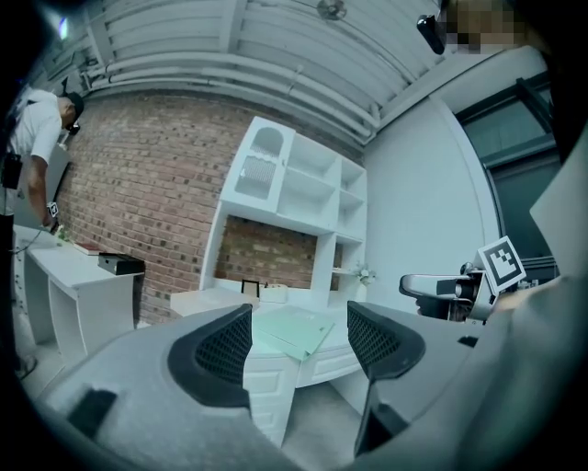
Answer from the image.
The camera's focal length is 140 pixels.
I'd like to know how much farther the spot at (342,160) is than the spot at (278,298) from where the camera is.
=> It's 0.230 m deeper.
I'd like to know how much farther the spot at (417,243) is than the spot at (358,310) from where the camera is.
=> It's 0.763 m deeper.
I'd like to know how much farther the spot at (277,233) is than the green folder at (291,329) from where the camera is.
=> It's 0.628 m deeper.
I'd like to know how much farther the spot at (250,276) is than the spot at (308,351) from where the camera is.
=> It's 0.632 m deeper.
